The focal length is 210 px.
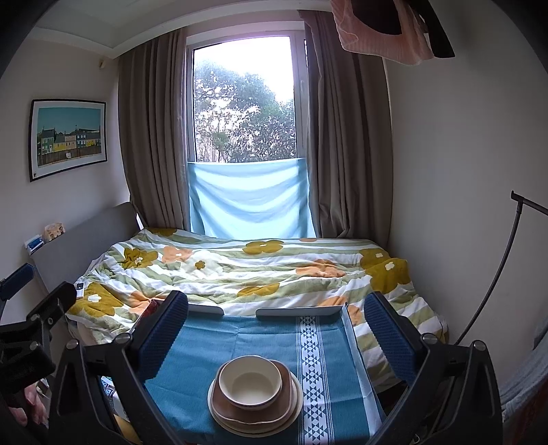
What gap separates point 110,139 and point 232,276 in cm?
163.9

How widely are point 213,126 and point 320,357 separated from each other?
181.0 cm

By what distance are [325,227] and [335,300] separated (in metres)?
0.89

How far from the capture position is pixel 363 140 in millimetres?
1391

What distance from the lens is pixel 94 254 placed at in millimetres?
1005

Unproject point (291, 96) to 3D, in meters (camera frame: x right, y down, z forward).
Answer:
(0.145, -1.176, 1.514)

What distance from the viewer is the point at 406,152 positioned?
119.8 cm

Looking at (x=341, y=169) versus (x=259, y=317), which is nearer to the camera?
(x=259, y=317)

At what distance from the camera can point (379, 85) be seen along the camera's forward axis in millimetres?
1202

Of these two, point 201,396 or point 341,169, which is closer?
point 201,396

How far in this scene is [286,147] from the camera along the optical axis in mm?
1663

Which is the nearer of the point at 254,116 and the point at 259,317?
the point at 259,317

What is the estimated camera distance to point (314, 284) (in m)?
0.98

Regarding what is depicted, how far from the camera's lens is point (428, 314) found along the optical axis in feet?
2.26

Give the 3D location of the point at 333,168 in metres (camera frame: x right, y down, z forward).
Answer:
(0.437, -0.488, 1.490)

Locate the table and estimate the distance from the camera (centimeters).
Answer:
[192,359], 45.6 centimeters

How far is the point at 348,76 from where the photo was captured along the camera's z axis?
46.63 inches

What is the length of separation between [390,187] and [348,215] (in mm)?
432

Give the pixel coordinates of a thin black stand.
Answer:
[496,274]
